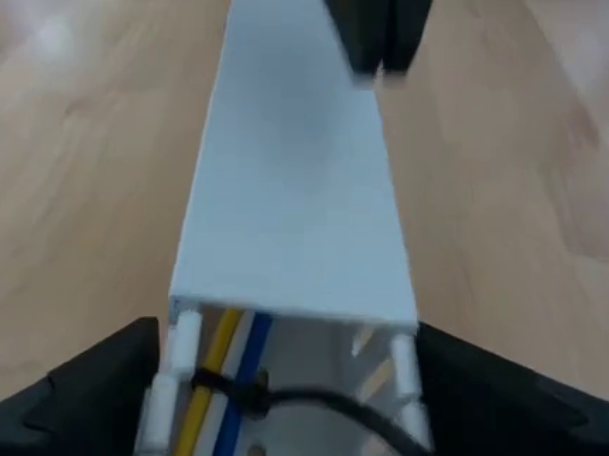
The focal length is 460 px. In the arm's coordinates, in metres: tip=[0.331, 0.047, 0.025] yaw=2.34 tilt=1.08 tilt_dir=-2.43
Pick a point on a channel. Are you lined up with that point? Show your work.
Channel: pixel (300, 199)
Going straight down, the gripper lands at: (281, 338)
Gap right in the image ≈ 0.002 m
Gap up in the image ≈ 0.025 m
Image right, in the arm's axes = (cos(yaw), sin(yaw)) = (cos(2.34), sin(2.34)) = (-0.696, 0.718)
Image up, in the arm's axes = (-sin(yaw), cos(yaw)) = (-0.718, -0.696)
Move = gap right × image right + gap up × image up = 0.002 × (-0.696, 0.718) + 0.025 × (-0.718, -0.696) = (-0.019, -0.016) m
Goal = tip + move = (0.331, 0.047) + (-0.019, -0.016) = (0.312, 0.031) m
Distance to move = √((-0.019)² + (-0.016)²) = 0.025 m
Lined up (within 0.02 m)? 0.025 ≥ 0.02, so no
